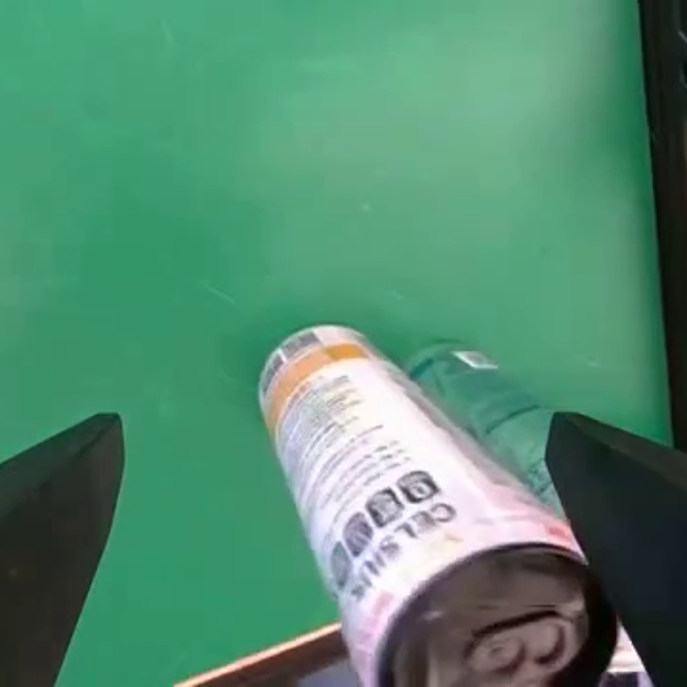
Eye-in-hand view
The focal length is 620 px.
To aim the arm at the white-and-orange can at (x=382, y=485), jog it 13 millimetres to the right and 38 millimetres down.
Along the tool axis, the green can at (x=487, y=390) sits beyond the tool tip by 139 millimetres.
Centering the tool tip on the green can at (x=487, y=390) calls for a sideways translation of 69 millimetres to the right.
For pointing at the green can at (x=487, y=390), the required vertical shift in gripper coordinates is down.
